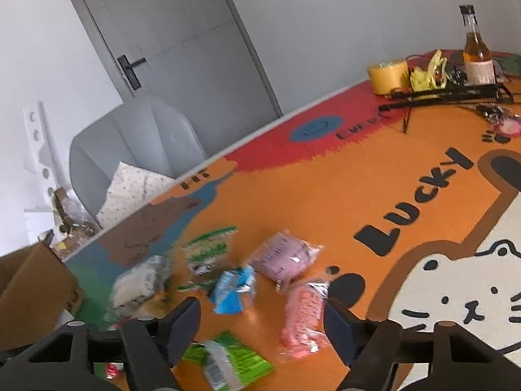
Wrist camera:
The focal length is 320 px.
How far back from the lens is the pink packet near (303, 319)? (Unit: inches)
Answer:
That's 8.0 in.
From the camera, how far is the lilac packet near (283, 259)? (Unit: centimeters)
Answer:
25.5 cm.
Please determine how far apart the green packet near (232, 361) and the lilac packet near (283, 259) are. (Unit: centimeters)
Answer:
The distance is about 9.2 cm.
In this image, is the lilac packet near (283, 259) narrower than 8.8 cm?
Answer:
yes
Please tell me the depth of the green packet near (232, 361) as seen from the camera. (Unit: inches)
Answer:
Estimated at 7.8 in.
